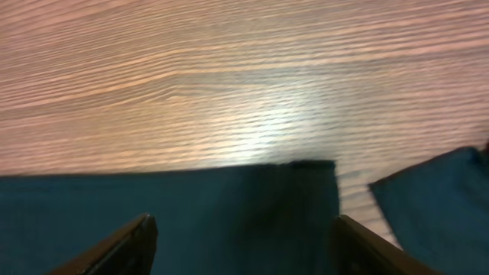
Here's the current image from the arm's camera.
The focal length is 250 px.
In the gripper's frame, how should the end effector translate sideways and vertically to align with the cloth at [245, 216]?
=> 0.2 centimeters right / 7.6 centimeters down
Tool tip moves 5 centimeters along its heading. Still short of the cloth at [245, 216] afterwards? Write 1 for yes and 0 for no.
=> 1
